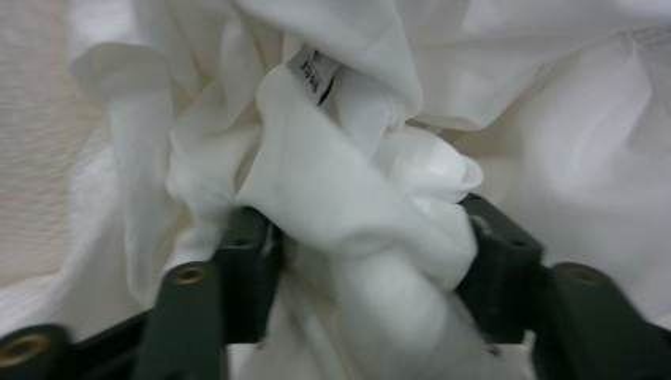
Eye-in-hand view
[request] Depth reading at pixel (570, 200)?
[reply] 0.096 m or so.
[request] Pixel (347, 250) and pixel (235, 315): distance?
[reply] About 0.028 m, straight-line.
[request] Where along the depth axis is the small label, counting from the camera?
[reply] 0.084 m, roughly.
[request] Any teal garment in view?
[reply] No
